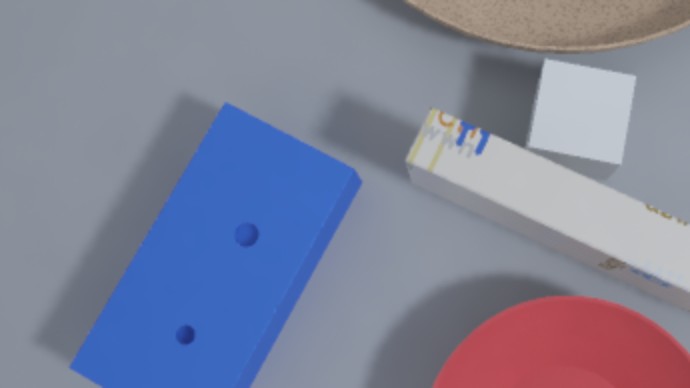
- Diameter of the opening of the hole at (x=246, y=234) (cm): 0.9 cm
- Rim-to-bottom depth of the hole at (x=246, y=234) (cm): 0.4 cm
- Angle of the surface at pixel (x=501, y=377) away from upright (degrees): 48 deg
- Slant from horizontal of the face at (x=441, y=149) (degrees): 0 deg
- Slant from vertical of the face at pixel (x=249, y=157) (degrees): 90 deg
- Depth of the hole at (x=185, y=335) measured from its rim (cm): 0.6 cm
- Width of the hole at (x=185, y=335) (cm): 0.7 cm
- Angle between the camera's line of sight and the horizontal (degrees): 78 deg
